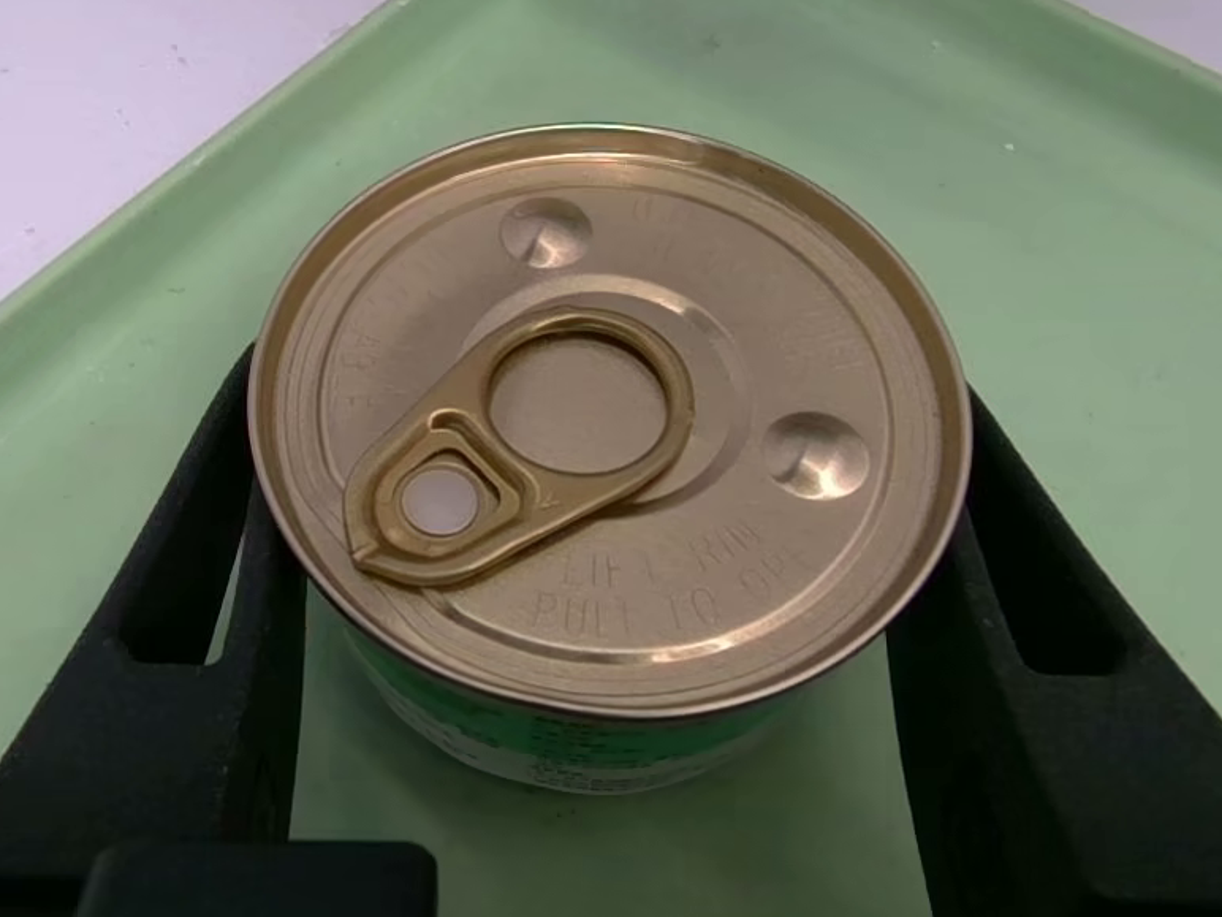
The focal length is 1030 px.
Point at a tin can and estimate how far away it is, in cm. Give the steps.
Pixel: (611, 439)
Endpoints: (336, 604), (898, 257)
Span in pixels = √((898 − 336)² + (604 − 257)²) = 660 px
True span ≈ 6.4 cm
Distance = focal length × true span / span in pixels = 1030 × 6.4 / 660 = 10.0 cm
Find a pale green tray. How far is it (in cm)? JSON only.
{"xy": [1210, 277], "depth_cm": 14.8}
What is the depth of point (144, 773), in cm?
7.2
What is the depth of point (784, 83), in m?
0.17
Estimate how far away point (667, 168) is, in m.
0.11
